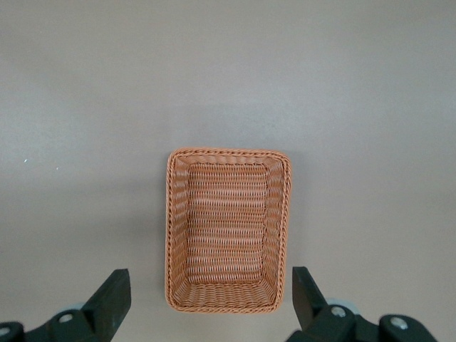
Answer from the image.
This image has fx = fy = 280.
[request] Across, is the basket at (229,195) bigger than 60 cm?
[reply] no
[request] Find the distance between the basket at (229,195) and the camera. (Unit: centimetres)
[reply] 60.1 cm
